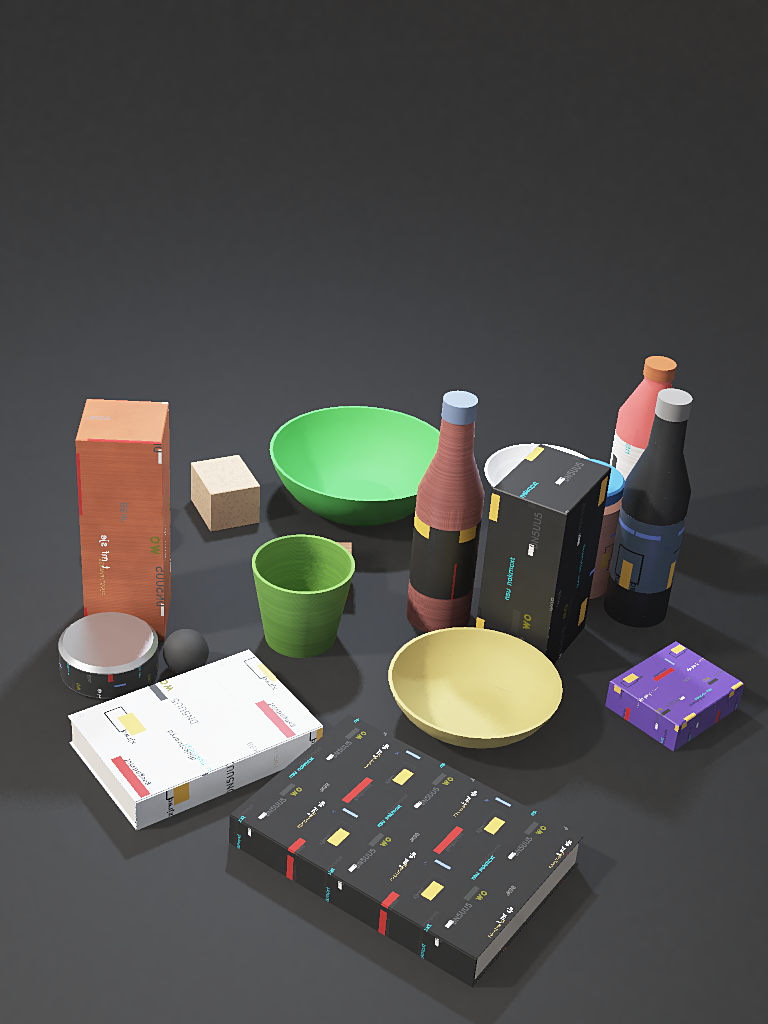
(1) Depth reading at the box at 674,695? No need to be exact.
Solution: 1.3 m
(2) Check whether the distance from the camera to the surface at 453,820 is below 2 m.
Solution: Yes
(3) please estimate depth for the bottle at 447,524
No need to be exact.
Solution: 1.4 m
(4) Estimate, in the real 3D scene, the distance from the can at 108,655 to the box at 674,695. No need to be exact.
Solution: 0.5 m
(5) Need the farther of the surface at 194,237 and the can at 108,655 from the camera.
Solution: The surface at 194,237
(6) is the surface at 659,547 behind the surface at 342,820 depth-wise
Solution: Yes
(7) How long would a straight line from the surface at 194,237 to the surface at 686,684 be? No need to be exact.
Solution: 1.1 m
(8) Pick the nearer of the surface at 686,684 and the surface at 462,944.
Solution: The surface at 462,944
